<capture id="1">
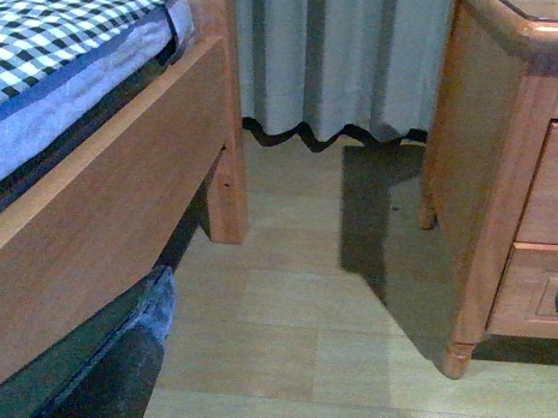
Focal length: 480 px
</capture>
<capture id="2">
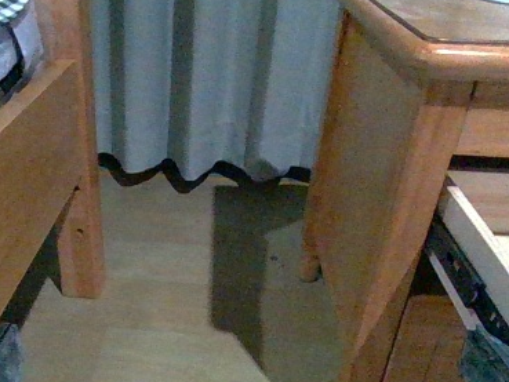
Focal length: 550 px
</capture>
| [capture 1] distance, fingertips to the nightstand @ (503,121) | 41.8 cm |
